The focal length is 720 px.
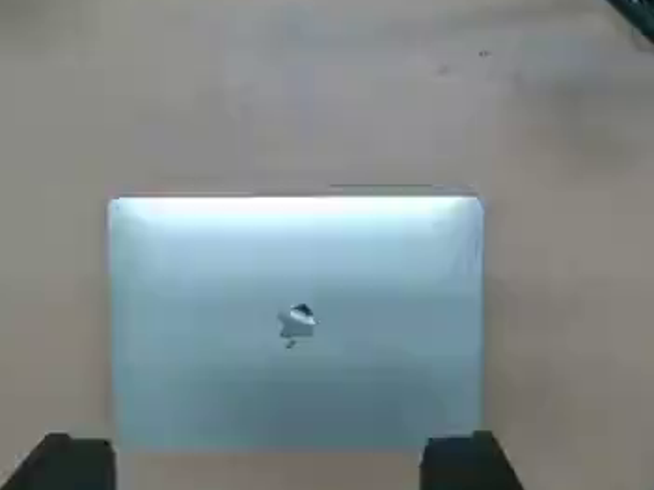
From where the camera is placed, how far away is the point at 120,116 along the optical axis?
57.9 cm

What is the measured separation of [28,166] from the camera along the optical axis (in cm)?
58.4

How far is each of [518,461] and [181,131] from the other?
15.62 inches

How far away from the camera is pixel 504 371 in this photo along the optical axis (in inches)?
24.07

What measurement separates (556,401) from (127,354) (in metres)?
0.36

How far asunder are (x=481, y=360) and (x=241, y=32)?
0.33m

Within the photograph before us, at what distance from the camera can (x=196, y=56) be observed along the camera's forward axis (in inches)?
22.56

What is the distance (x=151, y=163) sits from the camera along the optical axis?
0.58 m

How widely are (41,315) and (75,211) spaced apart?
0.306ft

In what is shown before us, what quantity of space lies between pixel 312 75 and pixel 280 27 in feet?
0.15

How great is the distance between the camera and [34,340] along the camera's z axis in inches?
23.77

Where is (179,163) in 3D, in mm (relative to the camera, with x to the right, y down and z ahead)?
(-120, -67, 585)

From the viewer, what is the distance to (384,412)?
60.8cm

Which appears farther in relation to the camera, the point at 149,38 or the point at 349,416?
the point at 349,416

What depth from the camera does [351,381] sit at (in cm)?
60.3

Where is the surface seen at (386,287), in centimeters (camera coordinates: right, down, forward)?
(4.9, 3.4, 59.1)

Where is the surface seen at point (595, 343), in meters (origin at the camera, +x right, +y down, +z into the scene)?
(0.225, 0.083, 0.609)

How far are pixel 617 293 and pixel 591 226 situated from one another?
0.06m

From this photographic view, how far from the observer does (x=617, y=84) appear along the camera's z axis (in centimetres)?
57.9
